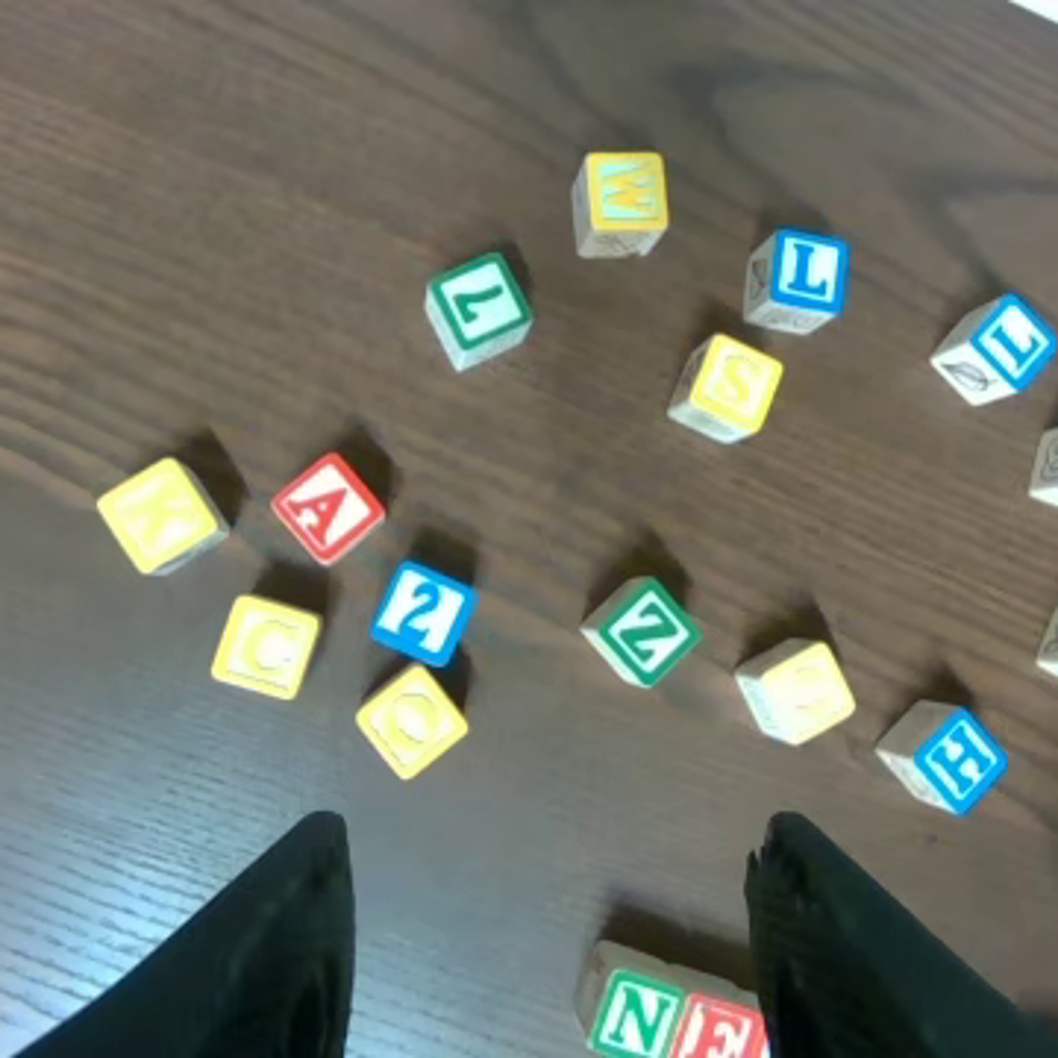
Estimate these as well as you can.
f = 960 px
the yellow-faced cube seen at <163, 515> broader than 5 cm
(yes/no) no
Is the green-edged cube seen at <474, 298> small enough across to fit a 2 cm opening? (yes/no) no
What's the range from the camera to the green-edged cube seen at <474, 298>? The distance between the lens and the green-edged cube seen at <474, 298> is 35.0 cm.
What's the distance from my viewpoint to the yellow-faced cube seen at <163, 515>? The yellow-faced cube seen at <163, 515> is at a depth of 32.6 cm.
